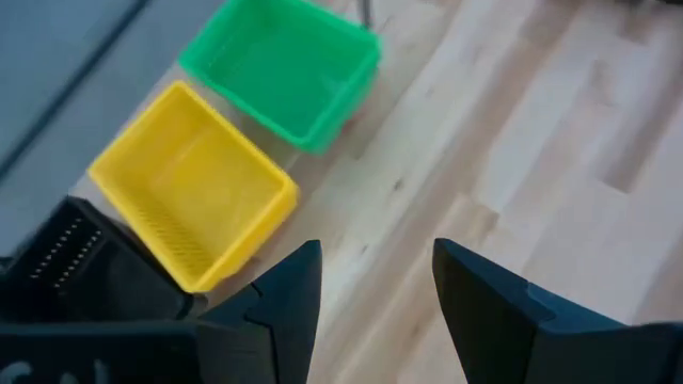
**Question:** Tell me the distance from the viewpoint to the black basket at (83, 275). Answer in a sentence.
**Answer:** It's roughly 34.5 cm from the lens.

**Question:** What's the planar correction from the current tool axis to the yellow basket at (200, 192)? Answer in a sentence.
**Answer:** Aligning the claw with the yellow basket at (200, 192) in the gripper's frame takes 16.8 cm to the left and 6.9 cm down.

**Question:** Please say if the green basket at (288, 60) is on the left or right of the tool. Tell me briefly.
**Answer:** Going by the photo, left.

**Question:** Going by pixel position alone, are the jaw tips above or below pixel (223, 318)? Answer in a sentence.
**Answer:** The jaw tips appear above pixel (223, 318) in the image.

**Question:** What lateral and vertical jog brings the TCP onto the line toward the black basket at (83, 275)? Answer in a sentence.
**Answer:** Slide 27.4 cm to the left and 13.8 cm down.

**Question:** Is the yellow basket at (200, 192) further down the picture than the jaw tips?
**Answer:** No.

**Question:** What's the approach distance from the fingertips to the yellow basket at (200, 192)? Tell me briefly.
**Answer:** 25.5 cm or so.

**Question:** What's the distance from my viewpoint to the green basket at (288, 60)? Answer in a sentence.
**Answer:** I'd estimate 37.5 cm.

